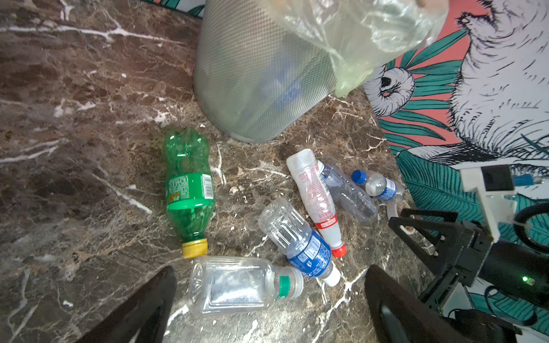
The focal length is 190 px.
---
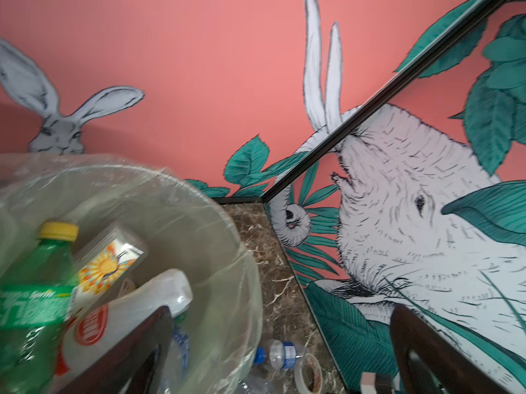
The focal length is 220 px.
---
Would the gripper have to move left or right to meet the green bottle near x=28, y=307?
left
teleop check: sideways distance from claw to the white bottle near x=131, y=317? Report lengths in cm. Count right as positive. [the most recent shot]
-17.0
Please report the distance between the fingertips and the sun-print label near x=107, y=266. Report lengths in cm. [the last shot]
29.5
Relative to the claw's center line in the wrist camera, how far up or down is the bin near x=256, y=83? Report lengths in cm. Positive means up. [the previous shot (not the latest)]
6.5
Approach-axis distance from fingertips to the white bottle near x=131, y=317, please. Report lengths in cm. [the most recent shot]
10.8
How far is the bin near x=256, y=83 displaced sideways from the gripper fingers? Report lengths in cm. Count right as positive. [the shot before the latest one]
-1.3
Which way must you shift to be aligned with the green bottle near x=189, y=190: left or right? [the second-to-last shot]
left
